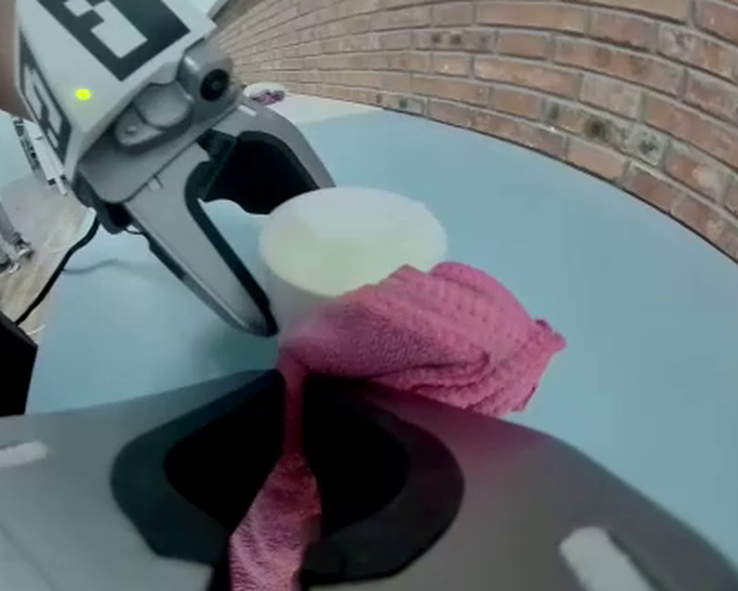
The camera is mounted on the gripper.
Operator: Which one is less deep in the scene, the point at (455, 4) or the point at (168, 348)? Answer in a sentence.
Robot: Of the two, the point at (455, 4) and the point at (168, 348), the one nearest the camera is the point at (168, 348).
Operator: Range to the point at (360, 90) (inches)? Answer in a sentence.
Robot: From where the picture was taken, the point at (360, 90) is about 30.4 inches away.
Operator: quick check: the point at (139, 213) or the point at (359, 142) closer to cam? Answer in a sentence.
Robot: Weighing the point at (139, 213) against the point at (359, 142) for camera distance, the nearer is the point at (139, 213).
